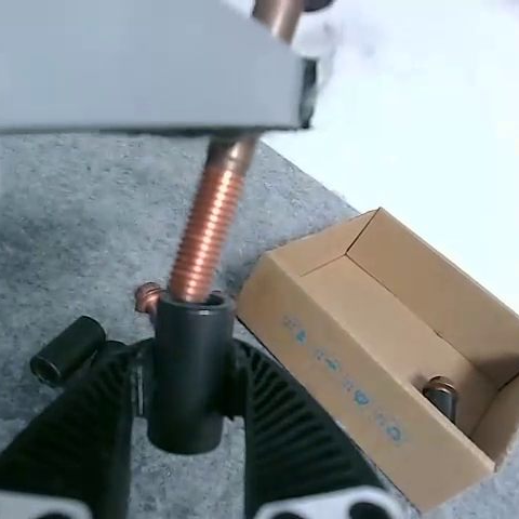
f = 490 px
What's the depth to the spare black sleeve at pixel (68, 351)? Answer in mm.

It's roughly 226 millimeters from the lens.

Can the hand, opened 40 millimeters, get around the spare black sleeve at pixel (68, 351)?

Yes

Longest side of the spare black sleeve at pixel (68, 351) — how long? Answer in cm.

It measures roughly 3.8 centimeters.

